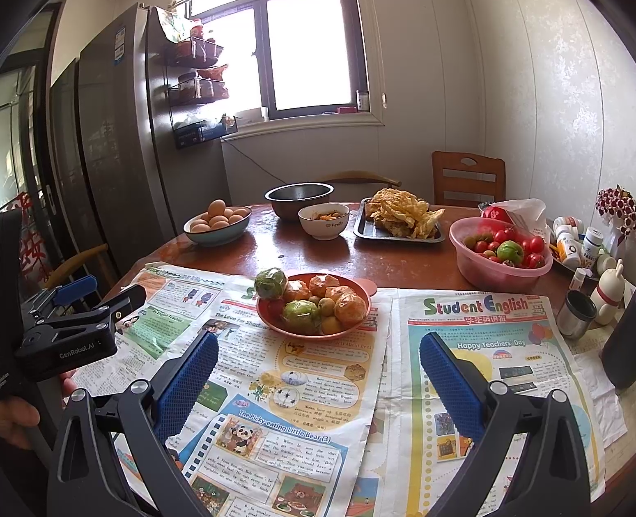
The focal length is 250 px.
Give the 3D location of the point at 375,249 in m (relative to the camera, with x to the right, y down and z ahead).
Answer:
(0.118, -0.019, 0.511)

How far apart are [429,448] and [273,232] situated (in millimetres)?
565

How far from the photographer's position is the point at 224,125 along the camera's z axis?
104.2 cm

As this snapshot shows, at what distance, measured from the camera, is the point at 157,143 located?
777 mm

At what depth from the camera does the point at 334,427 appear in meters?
0.20

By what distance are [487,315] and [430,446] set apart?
214 millimetres

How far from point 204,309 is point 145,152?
76.5 centimetres

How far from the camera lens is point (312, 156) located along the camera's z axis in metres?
1.31

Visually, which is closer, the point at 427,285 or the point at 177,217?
the point at 427,285

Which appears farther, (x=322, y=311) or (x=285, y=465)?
(x=322, y=311)

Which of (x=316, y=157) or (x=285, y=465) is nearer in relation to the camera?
(x=285, y=465)

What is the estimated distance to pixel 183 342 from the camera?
307 mm

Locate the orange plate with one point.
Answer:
(360, 291)

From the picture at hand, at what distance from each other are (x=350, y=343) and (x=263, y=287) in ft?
0.44

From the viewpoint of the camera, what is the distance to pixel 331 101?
124.2 centimetres

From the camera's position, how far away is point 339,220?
52.0 cm

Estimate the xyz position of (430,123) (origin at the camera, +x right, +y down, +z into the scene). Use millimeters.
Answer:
(608, -739, 1133)

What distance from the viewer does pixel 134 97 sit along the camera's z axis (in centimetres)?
59.8
